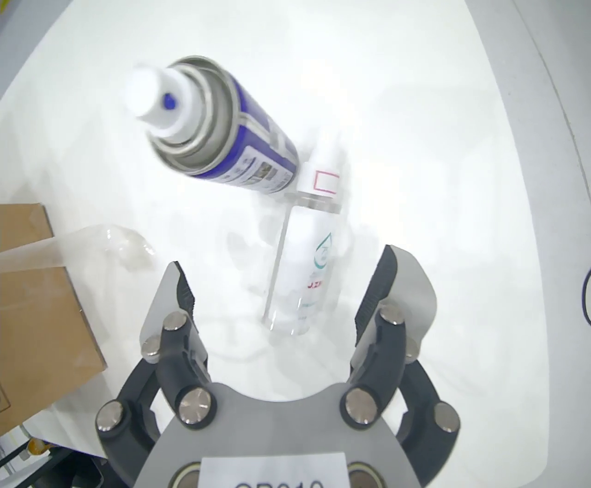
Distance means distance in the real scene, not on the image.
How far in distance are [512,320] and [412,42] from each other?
199mm

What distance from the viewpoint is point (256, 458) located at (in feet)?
0.158

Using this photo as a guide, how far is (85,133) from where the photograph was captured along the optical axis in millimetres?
224

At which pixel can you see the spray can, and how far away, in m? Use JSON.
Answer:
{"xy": [257, 172], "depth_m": 0.116}

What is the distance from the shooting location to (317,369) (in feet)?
0.656

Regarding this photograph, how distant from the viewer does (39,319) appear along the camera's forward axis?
24.0cm

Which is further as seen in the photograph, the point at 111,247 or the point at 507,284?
the point at 111,247

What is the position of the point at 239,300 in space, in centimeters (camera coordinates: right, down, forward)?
(-4.6, 5.1, 21.0)

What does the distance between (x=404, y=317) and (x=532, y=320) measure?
14.2 centimetres

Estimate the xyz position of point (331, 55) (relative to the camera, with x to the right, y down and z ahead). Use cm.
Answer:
(3.0, -13.5, 14.9)

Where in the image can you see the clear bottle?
[313, 271]

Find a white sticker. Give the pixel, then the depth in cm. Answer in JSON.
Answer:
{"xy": [277, 471], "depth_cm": 4.6}

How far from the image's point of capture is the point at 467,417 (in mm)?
164

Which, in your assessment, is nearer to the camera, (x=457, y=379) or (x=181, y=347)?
(x=181, y=347)

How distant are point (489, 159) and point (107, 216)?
1.123 feet

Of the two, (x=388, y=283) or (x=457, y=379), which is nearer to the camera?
(x=388, y=283)

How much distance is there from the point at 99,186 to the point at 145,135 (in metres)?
0.083

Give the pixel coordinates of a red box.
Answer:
(325, 181)

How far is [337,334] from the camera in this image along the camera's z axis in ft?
0.618

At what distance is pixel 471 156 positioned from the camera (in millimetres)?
139

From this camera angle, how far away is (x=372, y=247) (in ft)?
0.550
